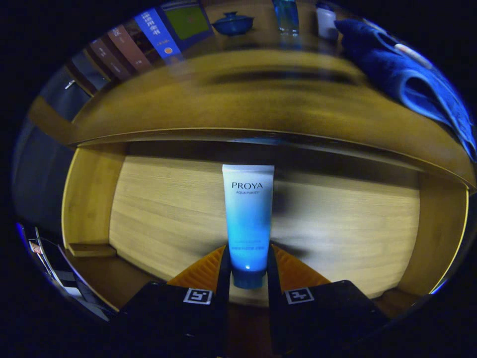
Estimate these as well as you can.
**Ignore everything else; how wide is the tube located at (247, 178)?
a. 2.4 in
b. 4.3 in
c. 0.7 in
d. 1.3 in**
d. 1.3 in

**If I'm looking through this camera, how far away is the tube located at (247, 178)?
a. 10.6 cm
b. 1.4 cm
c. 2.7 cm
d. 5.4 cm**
a. 10.6 cm

